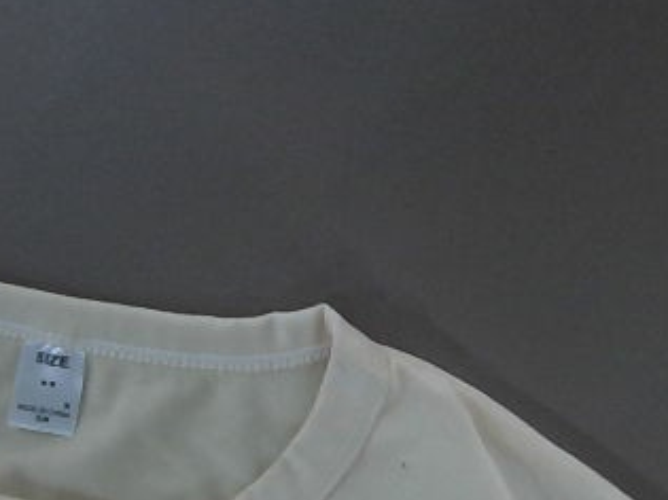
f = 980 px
the small white neck label_width (metres): 0.02
